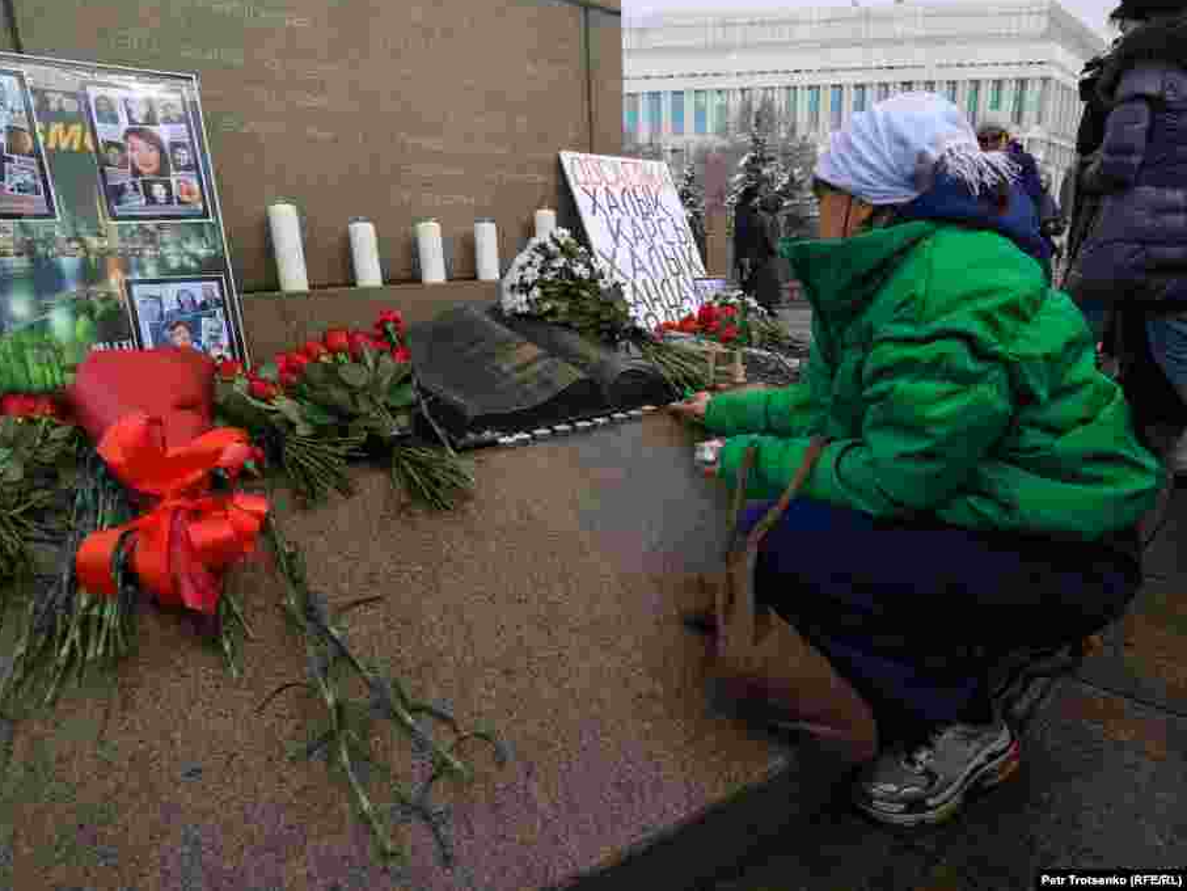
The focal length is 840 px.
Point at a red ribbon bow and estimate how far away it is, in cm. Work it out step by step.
Position in the image: (177, 512)
Edges: (164, 602), (185, 446)
Size in pixels = sqrt((185 - 164)^2 + (602 - 446)^2) = 157 px
Actual size ≈ 20.1 cm
Depth = focal length * actual size / size in pixels = 840 * 20.1 / 157 = 107.5 cm
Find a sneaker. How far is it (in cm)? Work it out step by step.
Position in the image: (938, 773)
Edges: (858, 809), (1017, 739)
Size in pixels = sqrt((1017 - 858)^2 + (809 - 739)^2) = 174 px
Actual size ≈ 21.6 cm
Depth = focal length * actual size / size in pixels = 840 * 21.6 / 174 = 104.3 cm
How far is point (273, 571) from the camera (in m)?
1.182
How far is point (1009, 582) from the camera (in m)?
0.962
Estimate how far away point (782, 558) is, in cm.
106.0
